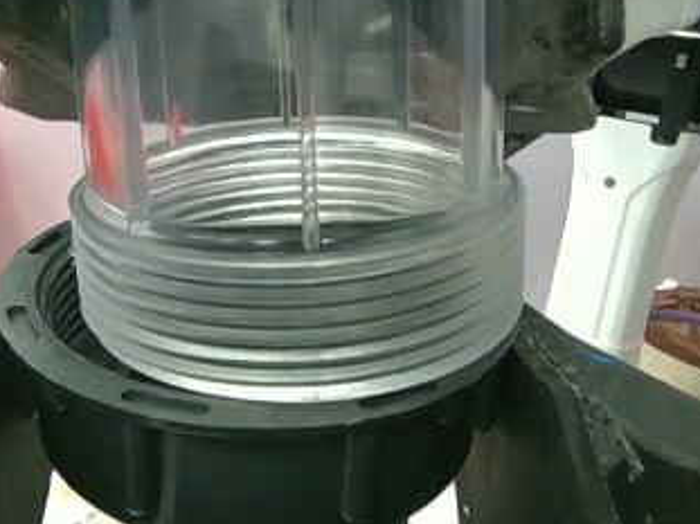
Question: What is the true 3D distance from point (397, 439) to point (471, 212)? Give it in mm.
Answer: ~26 millimeters

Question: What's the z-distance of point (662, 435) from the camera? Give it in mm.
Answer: ~83 millimeters

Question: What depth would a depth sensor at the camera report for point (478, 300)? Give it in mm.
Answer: ~102 millimeters

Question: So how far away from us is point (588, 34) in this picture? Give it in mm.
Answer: ~84 millimeters

